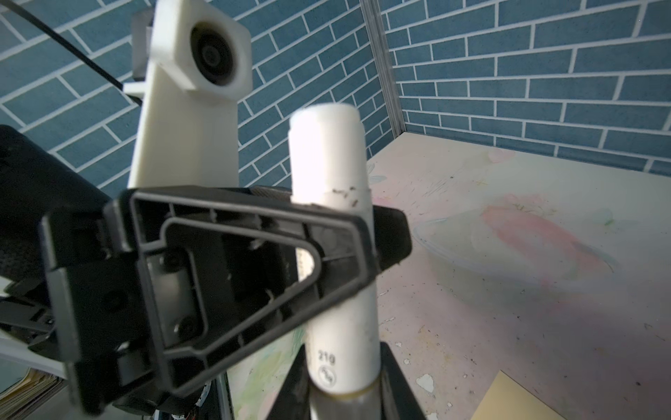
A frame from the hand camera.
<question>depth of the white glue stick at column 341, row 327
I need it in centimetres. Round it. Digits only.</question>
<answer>7</answer>
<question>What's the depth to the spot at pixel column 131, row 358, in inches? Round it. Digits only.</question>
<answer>3</answer>
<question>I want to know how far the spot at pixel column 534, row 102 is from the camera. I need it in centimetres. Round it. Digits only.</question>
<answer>46</answer>
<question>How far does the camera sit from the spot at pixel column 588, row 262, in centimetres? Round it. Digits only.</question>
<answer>32</answer>
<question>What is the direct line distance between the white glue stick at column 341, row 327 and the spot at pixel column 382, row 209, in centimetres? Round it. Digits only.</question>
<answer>4</answer>
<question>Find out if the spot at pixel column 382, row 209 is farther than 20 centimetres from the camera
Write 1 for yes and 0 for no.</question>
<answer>0</answer>
